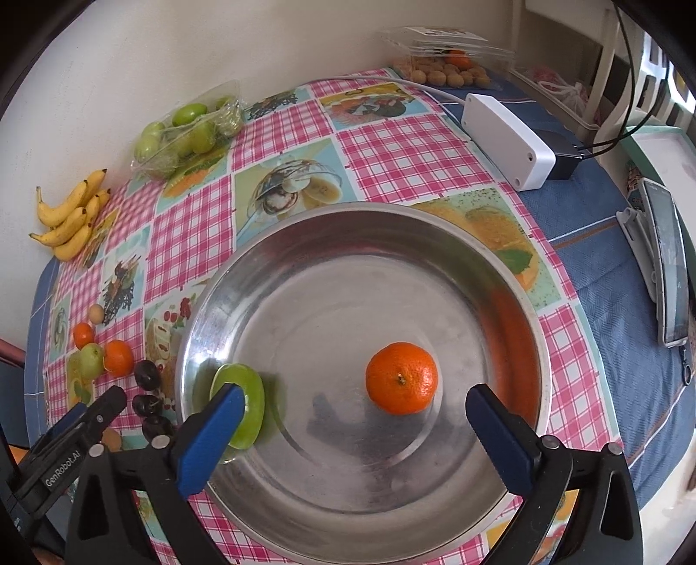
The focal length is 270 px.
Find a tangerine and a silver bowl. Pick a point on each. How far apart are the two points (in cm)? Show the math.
Tangerine: at (402, 371), depth ≈ 12.9 cm
Silver bowl: at (339, 479), depth ≈ 14.6 cm
Gap in the image plane ≈ 8.5 cm
Depth gap = 14.6 − 12.9 = 1.7 cm
Distance = √(gap in the image plane² + depth gap²) = √(8.5² + 1.7²) = 8.7 cm
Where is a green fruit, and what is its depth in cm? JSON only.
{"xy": [187, 112], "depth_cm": 25.1}
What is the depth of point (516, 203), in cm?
19.2
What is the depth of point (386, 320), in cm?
17.6
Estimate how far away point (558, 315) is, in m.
0.156
